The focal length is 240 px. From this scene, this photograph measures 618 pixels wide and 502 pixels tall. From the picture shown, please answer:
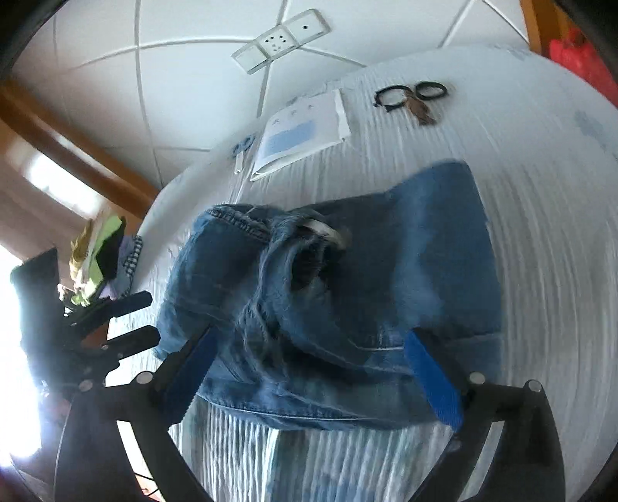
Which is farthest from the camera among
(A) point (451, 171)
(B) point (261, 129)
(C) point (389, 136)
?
(B) point (261, 129)

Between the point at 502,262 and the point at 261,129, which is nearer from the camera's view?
the point at 502,262

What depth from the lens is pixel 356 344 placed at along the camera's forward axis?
15.4cm

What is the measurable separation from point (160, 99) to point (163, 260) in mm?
546

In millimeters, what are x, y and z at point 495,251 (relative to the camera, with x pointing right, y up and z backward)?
(154, 10, -152)

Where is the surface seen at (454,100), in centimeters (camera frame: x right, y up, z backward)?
(20.5, 22.9, -22.8)

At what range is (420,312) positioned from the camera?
0.460 feet

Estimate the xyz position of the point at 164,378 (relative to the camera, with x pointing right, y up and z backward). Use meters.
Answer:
(-0.052, -0.041, -0.066)

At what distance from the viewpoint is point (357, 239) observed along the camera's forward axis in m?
0.199

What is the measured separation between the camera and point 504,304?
0.135 m

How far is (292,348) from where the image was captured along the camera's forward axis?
0.166 meters

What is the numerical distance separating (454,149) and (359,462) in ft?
1.050

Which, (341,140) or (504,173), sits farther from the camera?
(341,140)

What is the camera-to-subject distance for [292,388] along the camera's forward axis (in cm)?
15.6

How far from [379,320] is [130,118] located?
96.9 centimetres

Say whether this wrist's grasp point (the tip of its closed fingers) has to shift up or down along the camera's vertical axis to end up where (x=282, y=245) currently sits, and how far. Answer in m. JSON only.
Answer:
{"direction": "up", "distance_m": 0.050}

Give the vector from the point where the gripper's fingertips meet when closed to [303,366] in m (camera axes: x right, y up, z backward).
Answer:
(-0.006, -0.040, -0.035)

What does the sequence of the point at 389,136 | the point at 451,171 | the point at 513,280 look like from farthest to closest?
1. the point at 389,136
2. the point at 451,171
3. the point at 513,280

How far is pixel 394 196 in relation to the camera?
0.643 ft

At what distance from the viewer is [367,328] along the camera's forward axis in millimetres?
158

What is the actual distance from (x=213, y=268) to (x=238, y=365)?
103mm

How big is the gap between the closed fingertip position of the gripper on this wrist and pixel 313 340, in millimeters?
29

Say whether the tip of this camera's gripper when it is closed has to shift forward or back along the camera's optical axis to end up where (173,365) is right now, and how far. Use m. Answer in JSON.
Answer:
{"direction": "back", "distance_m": 0.056}

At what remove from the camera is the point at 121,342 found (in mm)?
135

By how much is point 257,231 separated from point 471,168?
0.234 m

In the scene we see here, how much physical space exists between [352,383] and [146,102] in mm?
915

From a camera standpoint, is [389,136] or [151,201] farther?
[151,201]
